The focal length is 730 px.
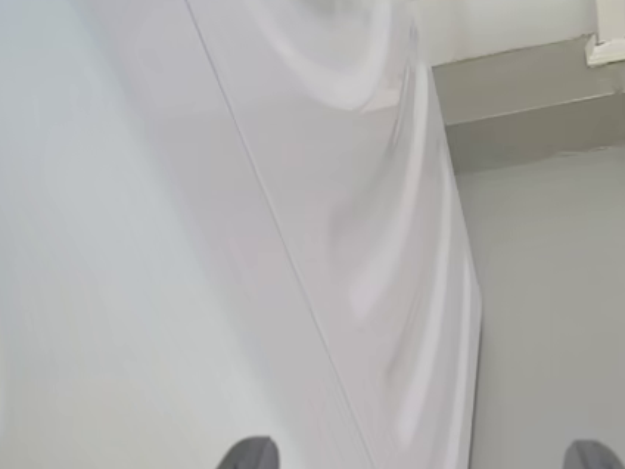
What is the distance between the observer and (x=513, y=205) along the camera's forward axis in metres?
0.89

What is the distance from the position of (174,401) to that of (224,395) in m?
0.02

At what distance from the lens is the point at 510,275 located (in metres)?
0.77

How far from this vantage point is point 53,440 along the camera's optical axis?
284mm

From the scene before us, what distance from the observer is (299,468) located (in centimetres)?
25.8

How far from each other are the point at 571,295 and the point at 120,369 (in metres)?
0.56

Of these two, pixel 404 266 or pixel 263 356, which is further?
pixel 404 266

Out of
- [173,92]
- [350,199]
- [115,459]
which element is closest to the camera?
[173,92]

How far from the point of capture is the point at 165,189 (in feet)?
0.69

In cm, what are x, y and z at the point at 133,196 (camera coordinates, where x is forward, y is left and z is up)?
(21.3, 4.8, 0.9)

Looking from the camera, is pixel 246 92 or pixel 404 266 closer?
pixel 246 92

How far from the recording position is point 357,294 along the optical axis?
0.35 metres

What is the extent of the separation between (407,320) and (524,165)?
0.60 meters

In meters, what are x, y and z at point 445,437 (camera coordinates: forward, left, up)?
(0.486, -0.091, -0.138)

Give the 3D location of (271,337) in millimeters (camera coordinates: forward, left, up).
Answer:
(253, 14, -35)

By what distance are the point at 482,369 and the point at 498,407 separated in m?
0.06

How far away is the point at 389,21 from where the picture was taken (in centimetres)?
50.1

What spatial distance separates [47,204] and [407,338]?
0.26m

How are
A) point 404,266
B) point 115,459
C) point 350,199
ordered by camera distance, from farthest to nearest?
point 404,266 > point 350,199 > point 115,459

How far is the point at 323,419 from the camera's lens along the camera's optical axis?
285 millimetres

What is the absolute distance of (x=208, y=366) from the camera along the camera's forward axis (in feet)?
0.79

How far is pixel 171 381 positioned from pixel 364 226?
0.16 meters
